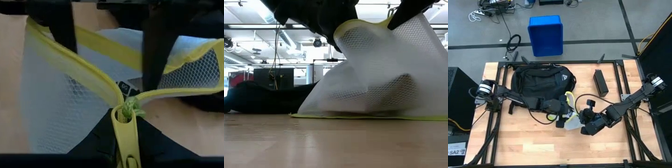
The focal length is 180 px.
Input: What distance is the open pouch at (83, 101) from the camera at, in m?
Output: 0.13m
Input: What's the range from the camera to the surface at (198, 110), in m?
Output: 0.34m
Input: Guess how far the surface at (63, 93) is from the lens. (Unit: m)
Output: 0.14m
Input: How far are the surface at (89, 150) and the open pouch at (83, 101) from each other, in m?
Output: 0.07m
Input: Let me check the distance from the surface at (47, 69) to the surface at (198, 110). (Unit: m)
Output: 0.29m
